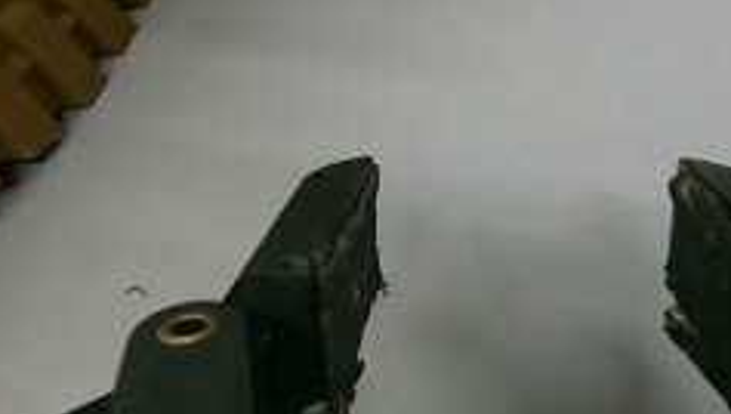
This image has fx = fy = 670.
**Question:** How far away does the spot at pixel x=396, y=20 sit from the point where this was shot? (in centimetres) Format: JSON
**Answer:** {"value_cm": 17.3}

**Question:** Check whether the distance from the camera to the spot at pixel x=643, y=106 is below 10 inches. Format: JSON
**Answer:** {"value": true}

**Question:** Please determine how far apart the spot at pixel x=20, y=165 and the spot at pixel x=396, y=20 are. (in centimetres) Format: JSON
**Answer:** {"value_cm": 9.7}

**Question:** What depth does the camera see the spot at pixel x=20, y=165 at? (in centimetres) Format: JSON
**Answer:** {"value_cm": 17.3}

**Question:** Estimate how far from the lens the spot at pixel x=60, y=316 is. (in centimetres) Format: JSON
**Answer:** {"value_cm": 14.8}

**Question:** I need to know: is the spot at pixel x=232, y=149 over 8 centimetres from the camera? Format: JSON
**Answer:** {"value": true}

